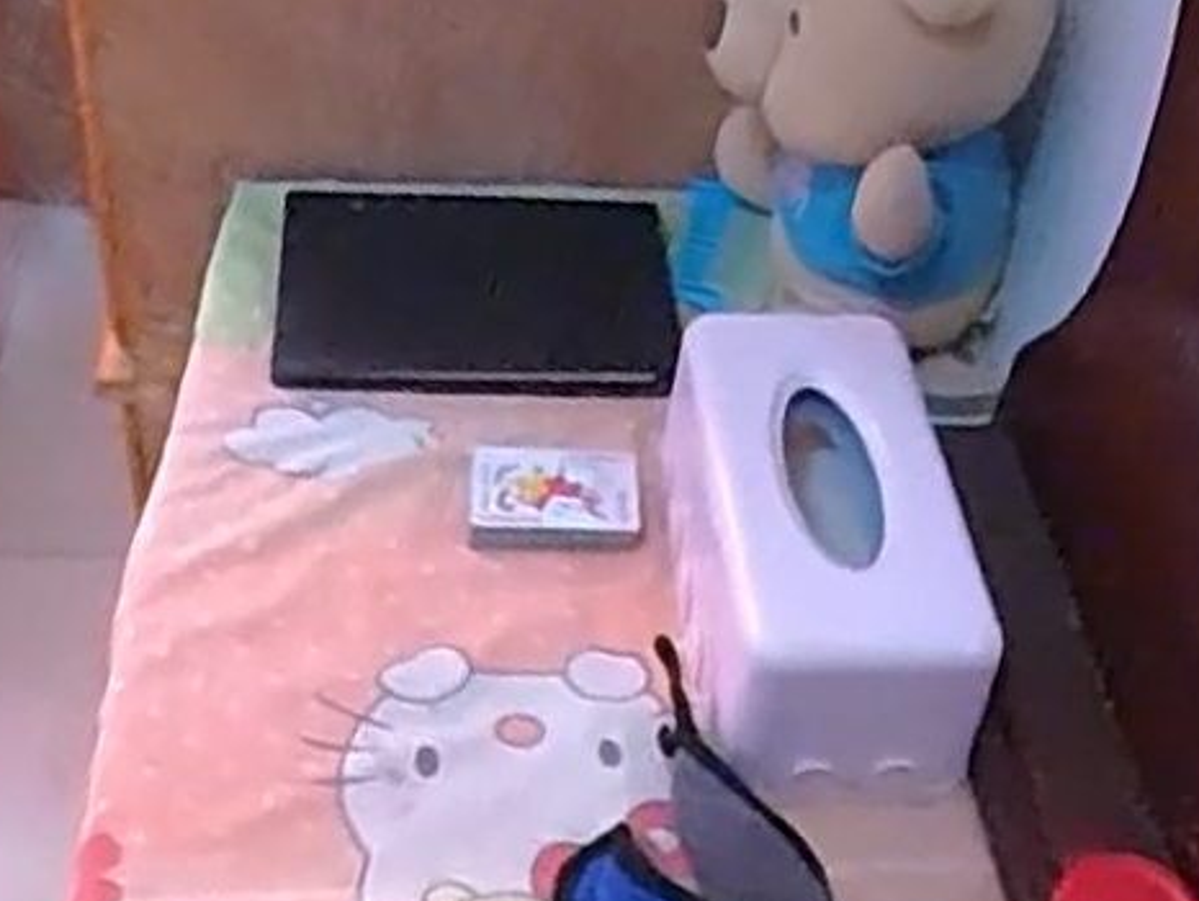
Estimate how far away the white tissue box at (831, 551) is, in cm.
88.1
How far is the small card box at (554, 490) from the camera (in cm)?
93.4
